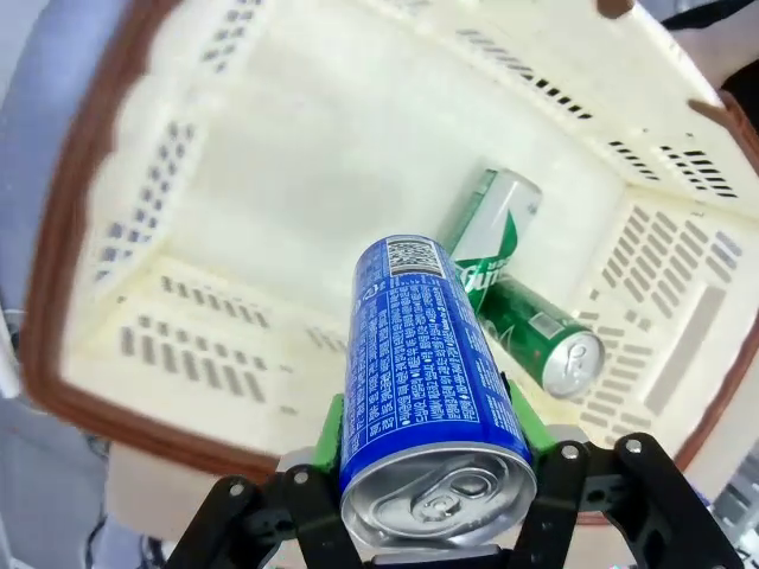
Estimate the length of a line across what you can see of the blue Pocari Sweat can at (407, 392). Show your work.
Physical size ≈ 4.7 cm
Endpoints: (344, 392), (508, 392)
Size in pixels = 508 - 344 = 164 px
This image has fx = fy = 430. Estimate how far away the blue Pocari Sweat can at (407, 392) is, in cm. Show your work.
Depth = focal length · physical size / size in pixels = 430 · 4.7 / 164 = 12.3 cm
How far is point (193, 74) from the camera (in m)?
0.17
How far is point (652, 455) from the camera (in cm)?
8.9
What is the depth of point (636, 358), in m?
0.31
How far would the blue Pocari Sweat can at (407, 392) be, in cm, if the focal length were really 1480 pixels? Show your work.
Depth = focal length · physical size / size in pixels = 1480 · 4.7 / 164 = 42.4 cm
